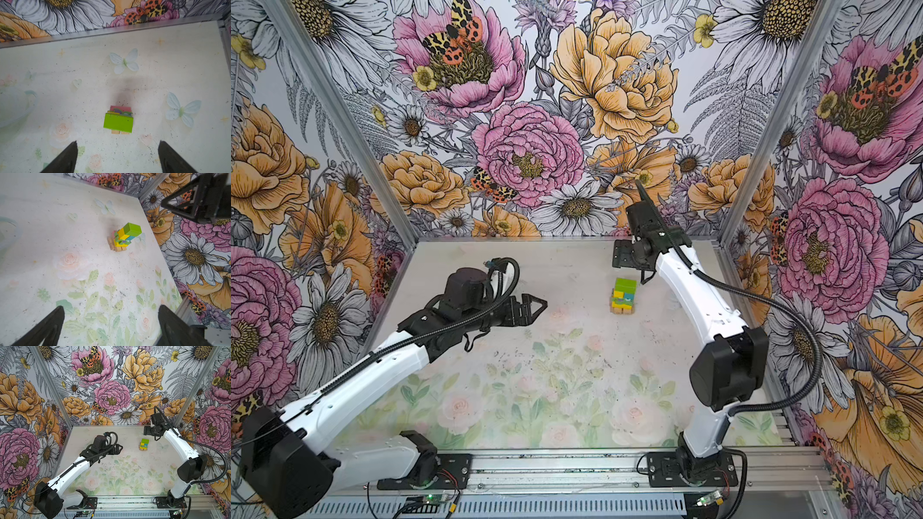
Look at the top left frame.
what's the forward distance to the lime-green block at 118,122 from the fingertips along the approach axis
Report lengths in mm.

93 mm

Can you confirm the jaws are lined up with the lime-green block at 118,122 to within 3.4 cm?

No

